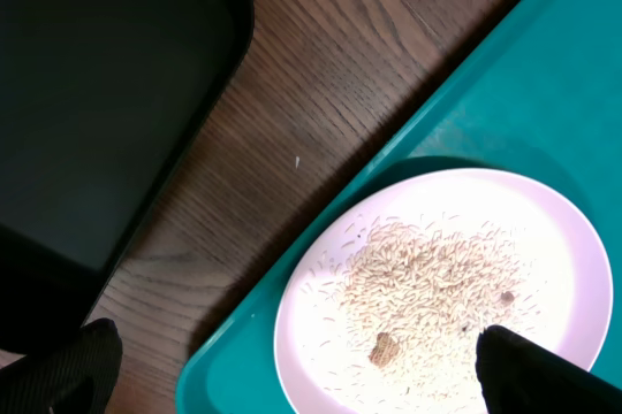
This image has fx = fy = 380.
the black tray @ x=77, y=86 offset above or below gripper aim (wrist camera): Up 2 inches.
hand lateral shift for the large pale pink-white round plate @ x=477, y=194: Right 4 inches.
forward gripper travel left to the black tray @ x=77, y=86: 4 inches.
the large pale pink-white round plate @ x=477, y=194 along-axis offset from fingertips: 4 inches.
L/R of the black tray @ x=77, y=86 w.r.t. gripper: Left.
